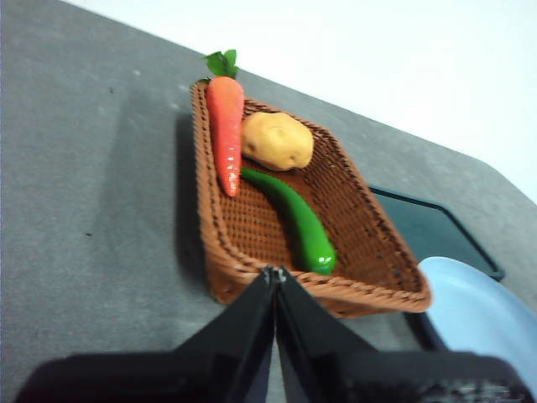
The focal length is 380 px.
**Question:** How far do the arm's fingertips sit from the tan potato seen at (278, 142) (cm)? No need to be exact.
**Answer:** 31 cm.

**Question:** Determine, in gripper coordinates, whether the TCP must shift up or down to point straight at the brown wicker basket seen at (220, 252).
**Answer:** Down.

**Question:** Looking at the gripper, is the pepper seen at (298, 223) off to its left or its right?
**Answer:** Right.

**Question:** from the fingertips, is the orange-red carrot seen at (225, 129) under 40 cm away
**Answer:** Yes.

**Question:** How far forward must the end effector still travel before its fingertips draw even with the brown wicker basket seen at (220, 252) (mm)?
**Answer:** 89 mm.

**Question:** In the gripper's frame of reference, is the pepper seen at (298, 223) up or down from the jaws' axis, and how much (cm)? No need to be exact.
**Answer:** 7 cm down.

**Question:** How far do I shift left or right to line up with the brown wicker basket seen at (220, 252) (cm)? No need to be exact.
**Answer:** 3 cm to the left.

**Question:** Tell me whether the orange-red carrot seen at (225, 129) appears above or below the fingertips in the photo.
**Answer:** Above.

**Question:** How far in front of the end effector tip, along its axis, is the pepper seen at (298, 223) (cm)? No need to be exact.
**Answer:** 20 cm.

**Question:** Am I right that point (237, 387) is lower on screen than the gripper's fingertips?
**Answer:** Yes.

